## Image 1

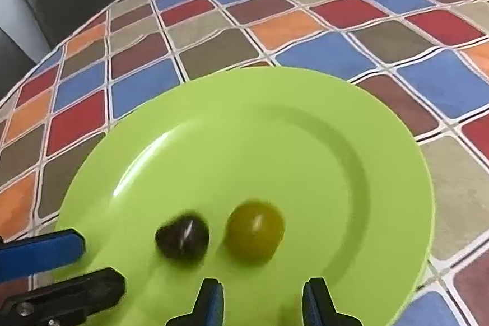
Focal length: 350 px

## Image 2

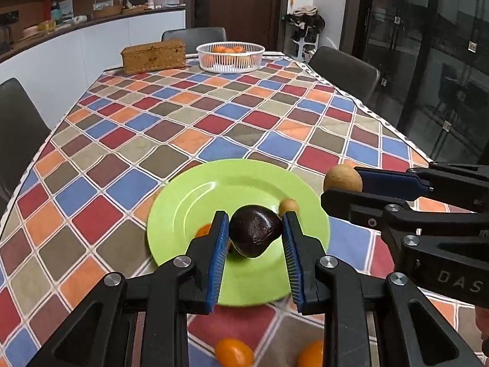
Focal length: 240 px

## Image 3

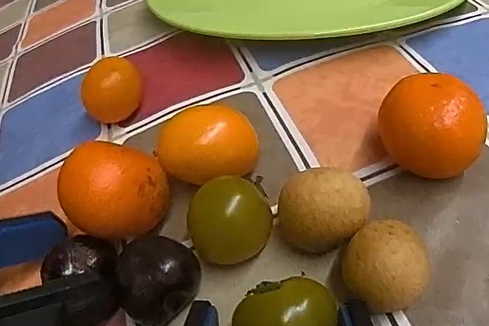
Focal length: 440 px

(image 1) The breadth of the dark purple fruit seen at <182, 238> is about 27 millimeters.
